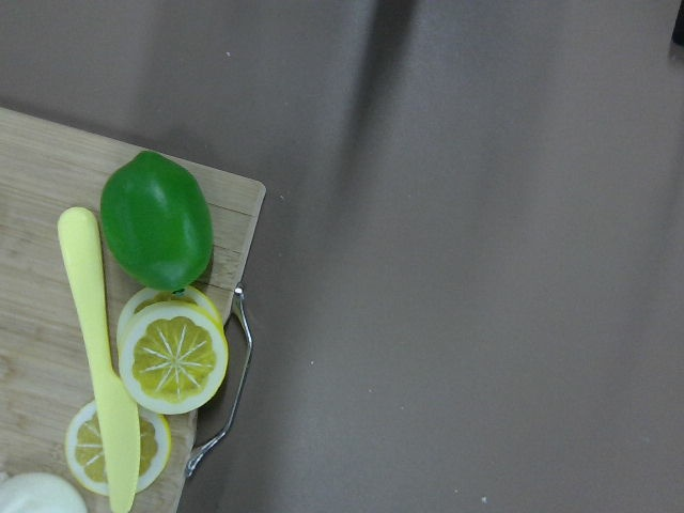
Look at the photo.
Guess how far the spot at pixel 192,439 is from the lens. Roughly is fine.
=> Approximately 0.29 metres
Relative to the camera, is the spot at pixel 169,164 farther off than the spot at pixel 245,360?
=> No
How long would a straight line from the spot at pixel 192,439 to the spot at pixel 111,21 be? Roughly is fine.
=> Approximately 0.25 metres
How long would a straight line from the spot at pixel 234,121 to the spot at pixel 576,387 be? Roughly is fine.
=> Approximately 0.27 metres
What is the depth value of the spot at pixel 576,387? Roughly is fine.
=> Approximately 0.31 metres
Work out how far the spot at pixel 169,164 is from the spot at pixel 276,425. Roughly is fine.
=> Approximately 0.17 metres
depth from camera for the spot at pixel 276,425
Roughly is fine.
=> Approximately 0.30 metres
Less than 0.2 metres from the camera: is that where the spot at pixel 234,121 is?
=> No
